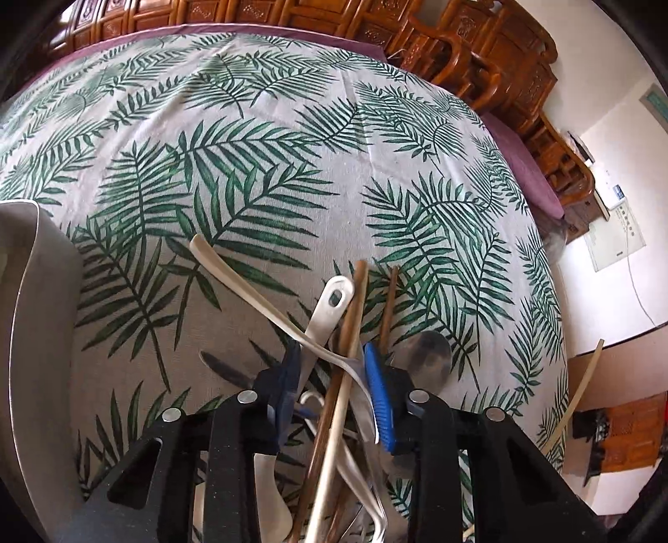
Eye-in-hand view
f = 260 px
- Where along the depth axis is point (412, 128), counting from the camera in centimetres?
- about 26.0 centimeters
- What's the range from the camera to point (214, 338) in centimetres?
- about 12.1 centimeters
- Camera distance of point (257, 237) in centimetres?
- about 14.8 centimeters
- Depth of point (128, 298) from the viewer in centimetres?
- about 10.9 centimeters
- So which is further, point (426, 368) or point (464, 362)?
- point (464, 362)
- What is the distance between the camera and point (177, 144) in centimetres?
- about 15.1 centimeters
